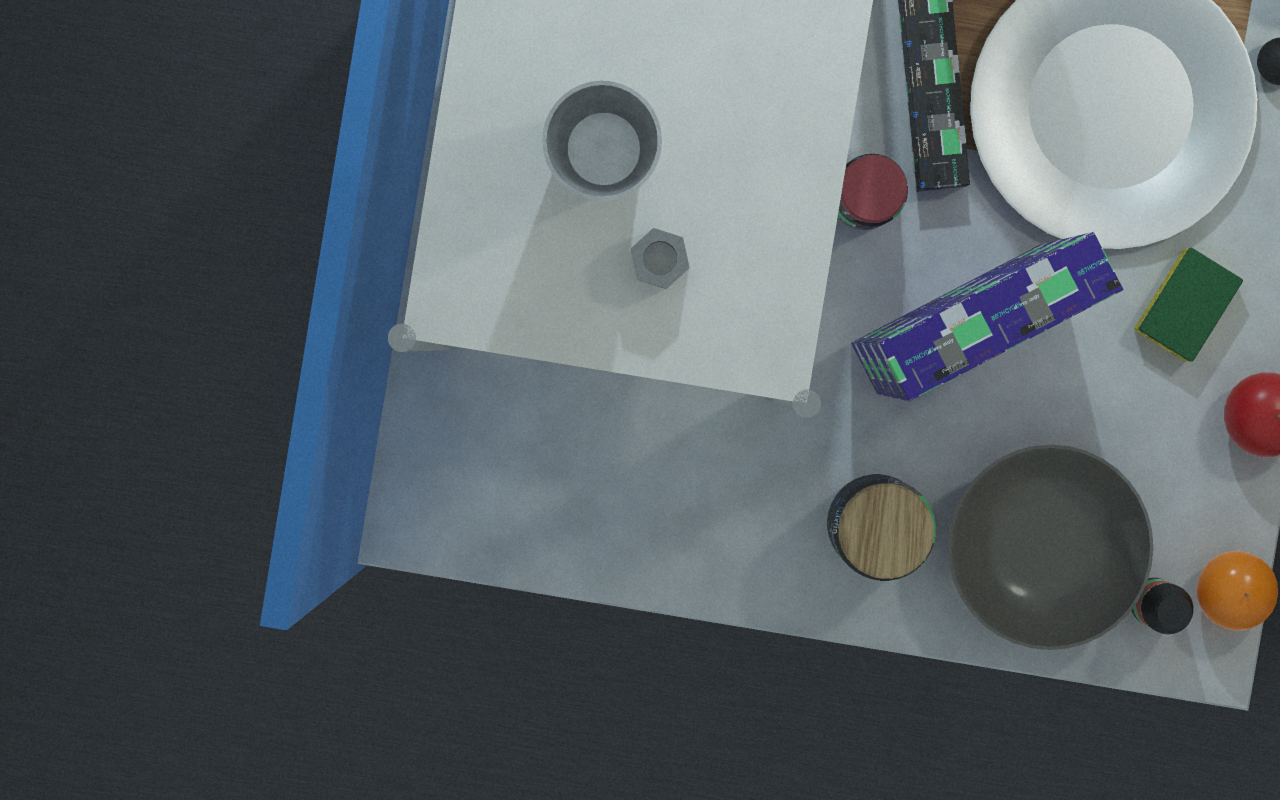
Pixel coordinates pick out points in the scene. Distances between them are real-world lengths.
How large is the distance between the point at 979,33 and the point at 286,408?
110.5 cm

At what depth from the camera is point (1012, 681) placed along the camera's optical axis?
310.0 cm

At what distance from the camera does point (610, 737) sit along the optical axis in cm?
310.2

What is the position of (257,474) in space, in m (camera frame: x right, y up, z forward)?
(-0.457, -0.089, 3.096)

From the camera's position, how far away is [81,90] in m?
3.086

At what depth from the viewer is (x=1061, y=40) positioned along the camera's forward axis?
233.2 centimetres

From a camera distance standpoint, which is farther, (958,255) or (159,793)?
(159,793)

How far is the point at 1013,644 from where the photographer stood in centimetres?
234.9

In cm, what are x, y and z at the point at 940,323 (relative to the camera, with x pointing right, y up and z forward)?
(23.9, 6.1, 205.7)

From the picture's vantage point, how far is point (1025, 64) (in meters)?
2.329

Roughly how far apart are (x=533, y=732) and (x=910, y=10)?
1.155 metres

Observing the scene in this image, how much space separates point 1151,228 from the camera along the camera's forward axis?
91.53 inches

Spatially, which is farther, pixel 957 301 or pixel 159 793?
pixel 159 793

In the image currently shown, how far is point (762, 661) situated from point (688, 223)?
131.7 cm

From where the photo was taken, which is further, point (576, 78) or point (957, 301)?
point (957, 301)

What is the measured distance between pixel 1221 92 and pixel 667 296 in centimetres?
71.1

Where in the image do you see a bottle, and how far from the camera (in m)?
(1164, 607), 2.256 m

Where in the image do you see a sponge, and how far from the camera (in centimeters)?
(1188,304), 231.2 centimeters

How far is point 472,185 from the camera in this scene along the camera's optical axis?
1863 mm
